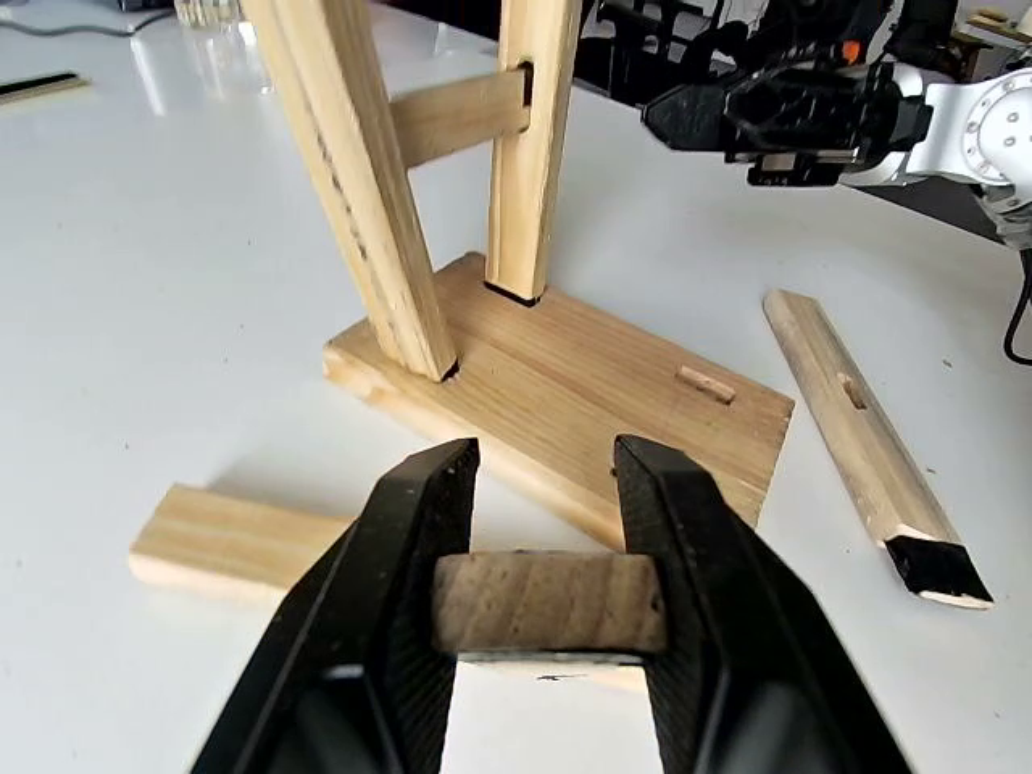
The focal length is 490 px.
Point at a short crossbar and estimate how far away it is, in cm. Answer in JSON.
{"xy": [549, 602], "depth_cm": 6.6}
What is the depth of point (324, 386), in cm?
27.0
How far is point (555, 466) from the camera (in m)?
0.229
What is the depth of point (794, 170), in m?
0.245
